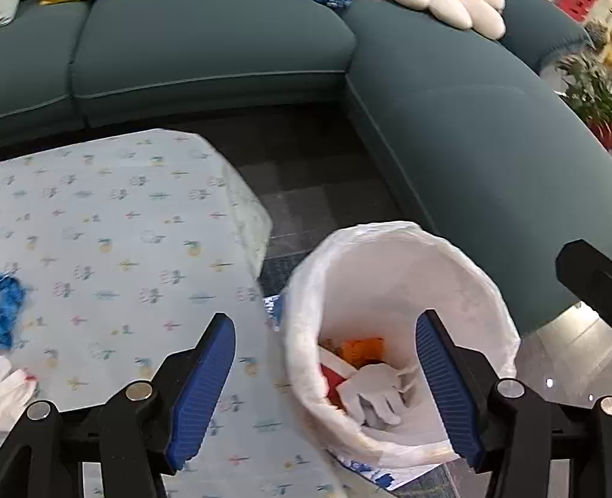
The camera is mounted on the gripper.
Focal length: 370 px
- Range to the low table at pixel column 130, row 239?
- Close to 36.6cm.
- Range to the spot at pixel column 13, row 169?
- Close to 37.5cm.
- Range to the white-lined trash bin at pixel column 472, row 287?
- Close to 41.1cm.
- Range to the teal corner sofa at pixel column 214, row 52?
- Close to 72.7cm.
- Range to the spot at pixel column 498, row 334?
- Close to 37.4cm.
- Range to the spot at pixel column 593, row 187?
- Close to 67.1cm.
